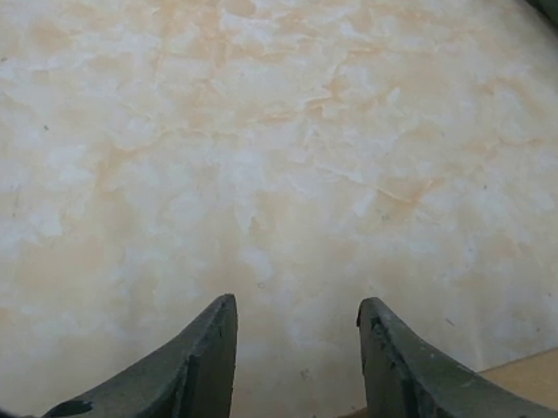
Input: what is distance of the point at [354, 304] to the camera
A) 6.0 inches
B) 12.9 inches
Output: B
Input: What's the as-the-crow-flies distance from the point at [457, 24] to the point at [7, 370]?
A) 16.4 inches
B) 7.8 inches
C) 1.8 inches
D) 3.7 inches
Output: A
Input: Seen from the camera, which is farther off, the point at [508, 376] or the point at [7, 370]?
A) the point at [7, 370]
B) the point at [508, 376]
Output: A
Input: Find the distance between the point at [186, 142] and the camera.
A) 26.7 inches
B) 13.9 inches
Output: B
Input: checking depth order, the point at [457, 24] or the point at [321, 224] nearer the camera?
A) the point at [321, 224]
B) the point at [457, 24]
Output: A
